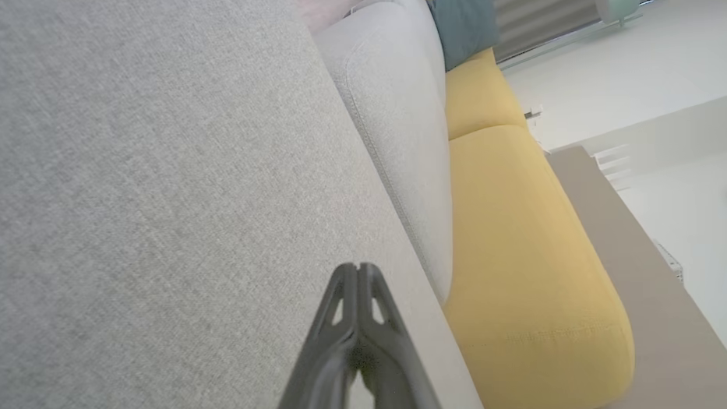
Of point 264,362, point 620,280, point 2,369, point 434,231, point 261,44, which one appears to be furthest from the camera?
point 620,280

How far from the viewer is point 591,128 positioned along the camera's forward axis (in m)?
1.929

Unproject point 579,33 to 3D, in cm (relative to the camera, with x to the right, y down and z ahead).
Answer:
(179.6, -142.6, 329.8)

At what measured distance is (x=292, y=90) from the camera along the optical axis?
30.4 centimetres

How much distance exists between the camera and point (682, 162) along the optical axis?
1.837 m

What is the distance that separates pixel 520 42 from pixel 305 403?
3930mm

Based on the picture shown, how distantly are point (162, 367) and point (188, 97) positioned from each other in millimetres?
131

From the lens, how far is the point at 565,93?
2.418 m

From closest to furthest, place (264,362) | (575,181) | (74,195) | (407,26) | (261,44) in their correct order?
(74,195)
(264,362)
(261,44)
(407,26)
(575,181)

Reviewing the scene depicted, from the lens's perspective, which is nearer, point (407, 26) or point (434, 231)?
point (434, 231)

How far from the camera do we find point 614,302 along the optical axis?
0.772 m

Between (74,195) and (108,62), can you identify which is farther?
(108,62)

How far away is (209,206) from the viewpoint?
0.185 metres

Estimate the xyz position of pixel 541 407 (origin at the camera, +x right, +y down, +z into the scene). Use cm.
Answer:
(40.6, 46.1, 82.2)

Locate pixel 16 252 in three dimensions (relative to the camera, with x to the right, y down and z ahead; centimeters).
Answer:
(-10.8, 1.4, 11.2)

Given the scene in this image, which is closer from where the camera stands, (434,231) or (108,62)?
(108,62)

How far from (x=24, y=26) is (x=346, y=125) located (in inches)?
11.64

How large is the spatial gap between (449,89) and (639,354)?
1800 millimetres

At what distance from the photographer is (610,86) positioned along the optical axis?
2231 mm

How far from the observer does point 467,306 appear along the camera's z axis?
33.64 inches

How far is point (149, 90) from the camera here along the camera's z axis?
6.89 inches

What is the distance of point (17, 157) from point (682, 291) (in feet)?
4.345
